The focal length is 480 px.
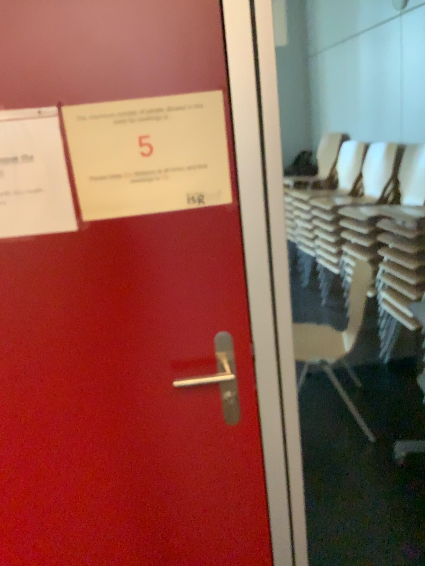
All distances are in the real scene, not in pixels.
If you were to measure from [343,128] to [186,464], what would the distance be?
2.14 meters

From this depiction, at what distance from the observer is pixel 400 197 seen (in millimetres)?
2898

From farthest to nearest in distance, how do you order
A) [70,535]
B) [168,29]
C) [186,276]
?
[70,535]
[186,276]
[168,29]

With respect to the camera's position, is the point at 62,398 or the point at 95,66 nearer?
the point at 95,66

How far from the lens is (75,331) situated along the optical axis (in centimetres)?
101

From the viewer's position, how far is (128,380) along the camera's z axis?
1.05 metres

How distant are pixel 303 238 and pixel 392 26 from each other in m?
1.44

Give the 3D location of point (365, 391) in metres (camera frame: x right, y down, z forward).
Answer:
(0.88, 0.66, 2.76)

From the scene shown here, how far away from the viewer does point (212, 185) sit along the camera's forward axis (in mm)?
954

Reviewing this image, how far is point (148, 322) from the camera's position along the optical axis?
1021mm

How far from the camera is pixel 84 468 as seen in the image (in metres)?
1.10

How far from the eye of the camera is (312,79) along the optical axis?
2.51m

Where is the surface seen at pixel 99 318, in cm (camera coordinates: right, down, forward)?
(-23, 9, 100)

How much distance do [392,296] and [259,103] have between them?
224cm

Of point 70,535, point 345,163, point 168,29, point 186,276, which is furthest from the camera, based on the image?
point 345,163

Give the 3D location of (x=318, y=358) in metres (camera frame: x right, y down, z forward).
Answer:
(0.54, 0.41, 2.41)

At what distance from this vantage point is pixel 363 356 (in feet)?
10.2

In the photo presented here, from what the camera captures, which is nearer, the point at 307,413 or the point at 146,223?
the point at 146,223

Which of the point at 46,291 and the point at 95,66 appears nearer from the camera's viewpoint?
the point at 95,66

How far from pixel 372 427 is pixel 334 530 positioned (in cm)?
70

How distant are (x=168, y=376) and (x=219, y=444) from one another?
0.22 meters

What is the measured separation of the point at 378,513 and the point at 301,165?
1.68 metres

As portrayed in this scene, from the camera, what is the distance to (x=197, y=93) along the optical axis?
0.90 meters
